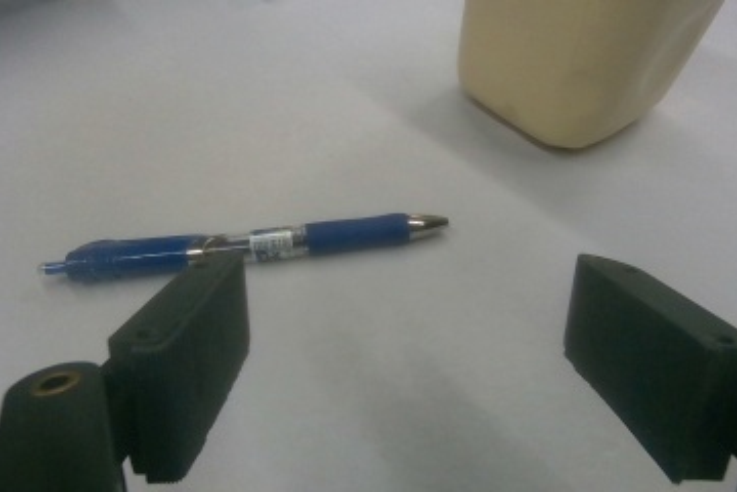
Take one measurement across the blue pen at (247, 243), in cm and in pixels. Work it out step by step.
True size ≈ 14.9 cm
Opposite edges: (39, 267), (446, 222)
Apparent size = √((446 − 39)² + (267 − 222)²) = 409 px
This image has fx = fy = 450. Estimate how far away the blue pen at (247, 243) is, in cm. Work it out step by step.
Depth = focal length × true size / apparent size = 450 × 14.9 / 409 = 16.4 cm
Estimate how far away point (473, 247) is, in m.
0.172
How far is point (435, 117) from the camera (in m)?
0.223
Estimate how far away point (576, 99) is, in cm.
17.8
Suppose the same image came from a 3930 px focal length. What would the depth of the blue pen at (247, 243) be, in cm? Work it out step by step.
Depth = focal length × true size / apparent size = 3930 × 14.9 / 409 = 143.2 cm
